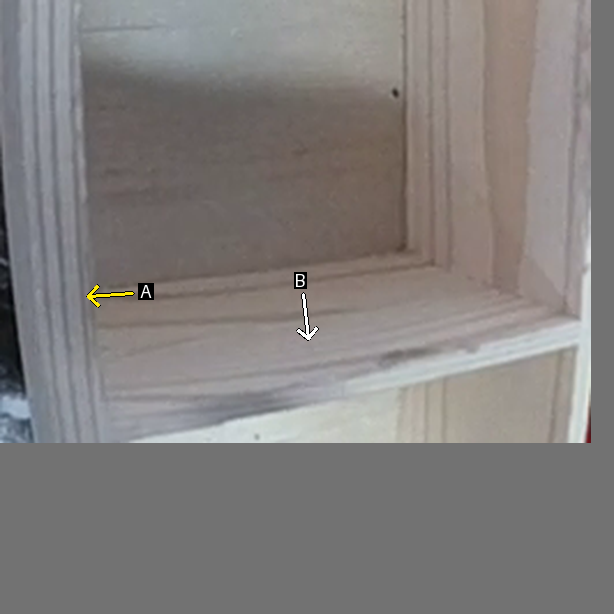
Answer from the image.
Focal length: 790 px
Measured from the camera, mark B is 0.11 meters away.
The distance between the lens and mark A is 0.08 meters.
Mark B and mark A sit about 0.04 meters from each other.
